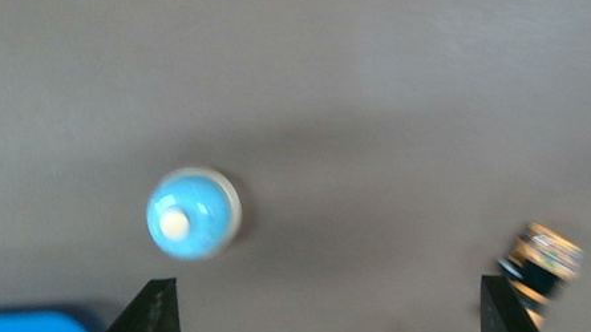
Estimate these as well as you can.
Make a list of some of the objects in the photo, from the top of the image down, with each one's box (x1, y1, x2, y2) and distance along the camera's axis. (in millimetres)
1. blue plastic object: [147, 169, 240, 260]; 345 mm
2. black and orange battery: [498, 222, 583, 328]; 339 mm

